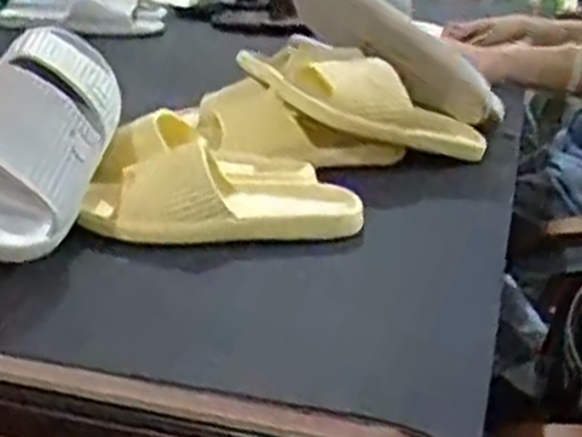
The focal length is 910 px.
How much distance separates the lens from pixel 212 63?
1720 millimetres

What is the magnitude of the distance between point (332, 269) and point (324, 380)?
0.308 feet

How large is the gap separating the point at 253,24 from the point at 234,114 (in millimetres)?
731

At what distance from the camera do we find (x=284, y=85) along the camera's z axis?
3.098 feet

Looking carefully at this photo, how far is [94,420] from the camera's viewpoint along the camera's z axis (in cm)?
56.7

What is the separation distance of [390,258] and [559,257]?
56.5cm

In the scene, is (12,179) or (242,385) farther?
(242,385)

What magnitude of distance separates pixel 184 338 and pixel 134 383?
0.20 m

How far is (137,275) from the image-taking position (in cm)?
75.3

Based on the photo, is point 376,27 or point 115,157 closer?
point 115,157

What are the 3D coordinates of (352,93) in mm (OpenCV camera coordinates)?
(64, -130, 946)

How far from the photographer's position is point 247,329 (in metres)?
0.77

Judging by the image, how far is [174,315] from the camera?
0.76 m

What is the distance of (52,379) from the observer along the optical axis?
1.871 ft

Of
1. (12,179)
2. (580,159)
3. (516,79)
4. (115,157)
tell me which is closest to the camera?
(12,179)

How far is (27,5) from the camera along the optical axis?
5.426 ft

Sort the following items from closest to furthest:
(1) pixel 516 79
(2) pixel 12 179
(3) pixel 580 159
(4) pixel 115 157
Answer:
(2) pixel 12 179 < (4) pixel 115 157 < (1) pixel 516 79 < (3) pixel 580 159

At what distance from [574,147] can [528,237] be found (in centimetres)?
29.7

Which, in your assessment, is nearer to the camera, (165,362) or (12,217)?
(12,217)

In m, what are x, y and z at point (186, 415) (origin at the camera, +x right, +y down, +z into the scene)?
(-0.063, 0.119, 0.550)

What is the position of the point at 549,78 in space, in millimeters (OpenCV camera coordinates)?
(376, -204, 1307)

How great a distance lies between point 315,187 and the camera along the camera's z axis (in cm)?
82.4

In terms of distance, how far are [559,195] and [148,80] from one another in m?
0.81
